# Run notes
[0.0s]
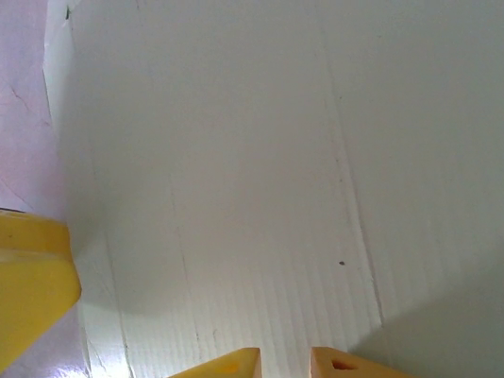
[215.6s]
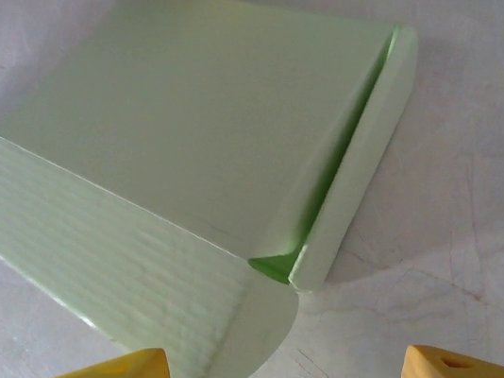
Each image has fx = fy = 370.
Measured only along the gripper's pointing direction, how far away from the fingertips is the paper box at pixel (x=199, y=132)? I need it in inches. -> 2.6 inches
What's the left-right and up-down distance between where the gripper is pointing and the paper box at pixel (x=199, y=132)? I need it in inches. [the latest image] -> 1.2 inches left; 1.8 inches up
